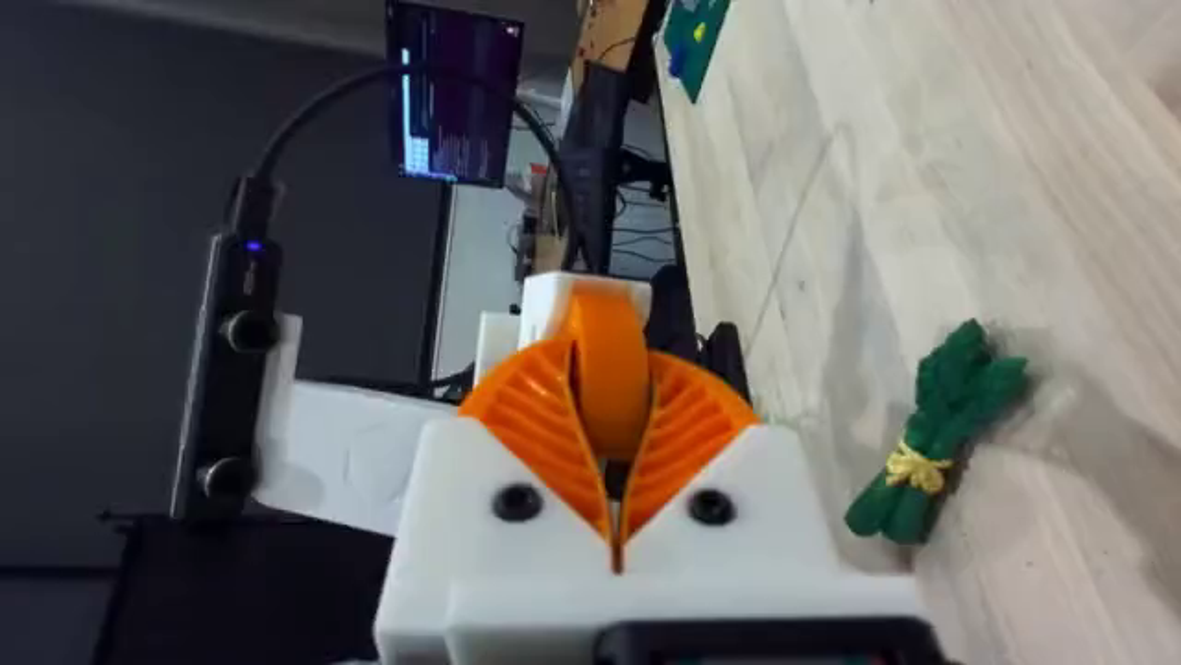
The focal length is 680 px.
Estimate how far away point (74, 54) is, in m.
2.187
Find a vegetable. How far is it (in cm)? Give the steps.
Position in the image: (932, 435)
Edge pixels: (864, 536), (993, 349)
Size in the image = √((993 − 864)² + (536 − 349)²) = 227 px
Actual size ≈ 9.4 cm
Depth = focal length × actual size ÷ size in the image = 680 × 9.4 ÷ 227 = 28.2 cm
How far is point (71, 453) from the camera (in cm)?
180.3
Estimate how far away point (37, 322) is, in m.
1.886
